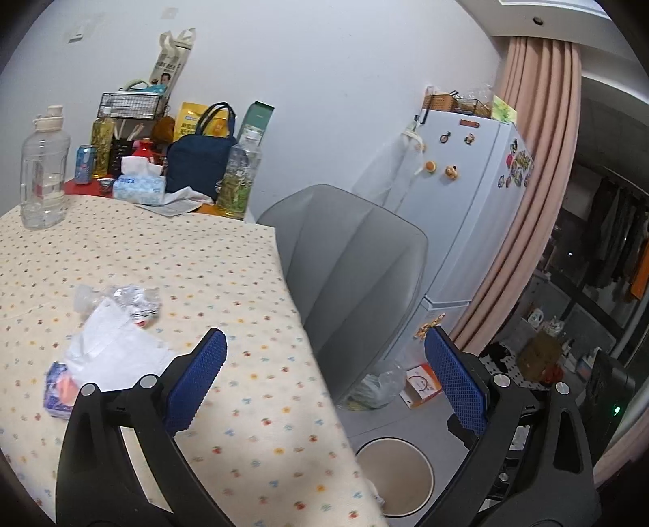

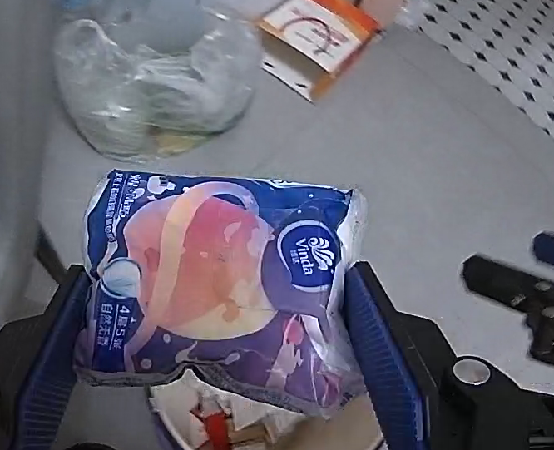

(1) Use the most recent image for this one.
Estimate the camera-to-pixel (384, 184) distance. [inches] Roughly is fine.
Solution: 43
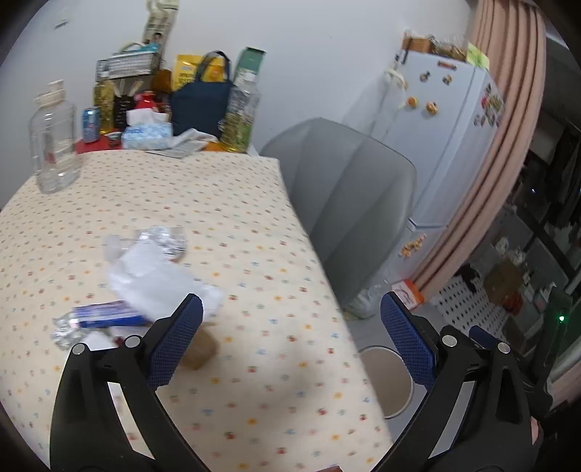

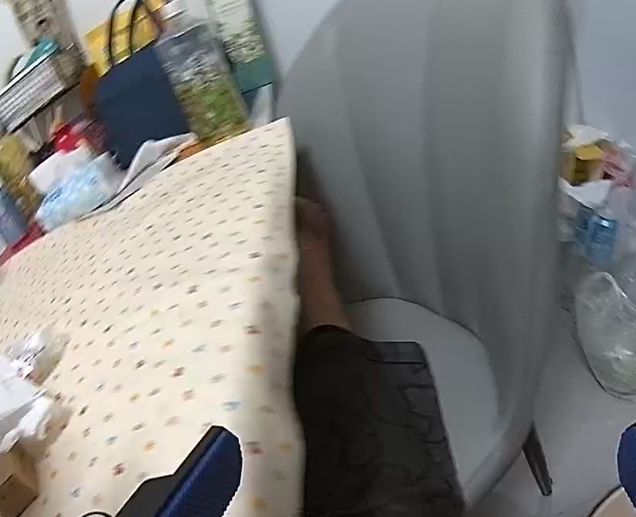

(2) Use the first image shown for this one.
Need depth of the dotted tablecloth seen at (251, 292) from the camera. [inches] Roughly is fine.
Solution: 14
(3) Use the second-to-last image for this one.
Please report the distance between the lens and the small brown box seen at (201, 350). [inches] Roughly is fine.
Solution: 6
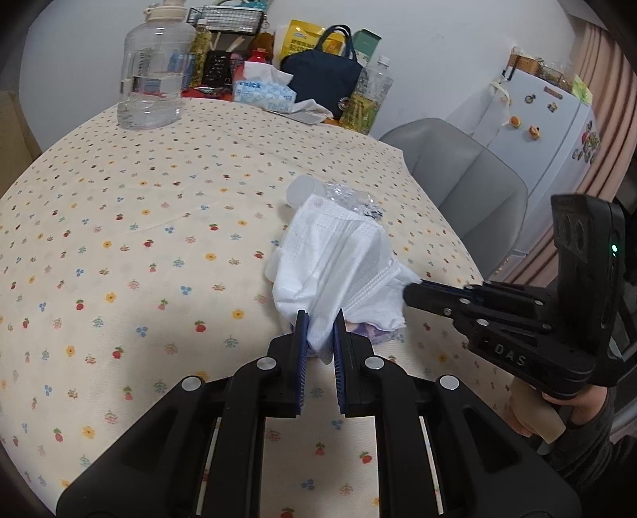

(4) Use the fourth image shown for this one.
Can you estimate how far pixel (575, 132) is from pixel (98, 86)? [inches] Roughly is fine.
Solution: 42
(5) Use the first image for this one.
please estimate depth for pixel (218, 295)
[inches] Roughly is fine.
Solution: 13
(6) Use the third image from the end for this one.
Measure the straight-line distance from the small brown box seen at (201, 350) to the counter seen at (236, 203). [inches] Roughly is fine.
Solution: 11
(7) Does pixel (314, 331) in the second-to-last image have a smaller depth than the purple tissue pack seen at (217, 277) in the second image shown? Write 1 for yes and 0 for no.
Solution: 0
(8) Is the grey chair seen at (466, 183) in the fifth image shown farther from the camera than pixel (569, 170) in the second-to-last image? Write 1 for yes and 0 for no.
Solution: 0
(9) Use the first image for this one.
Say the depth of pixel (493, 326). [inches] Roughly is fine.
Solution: 42
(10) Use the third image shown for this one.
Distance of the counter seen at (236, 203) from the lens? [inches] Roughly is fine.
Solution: 15
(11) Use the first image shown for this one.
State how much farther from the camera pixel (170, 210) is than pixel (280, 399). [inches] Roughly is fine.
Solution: 11
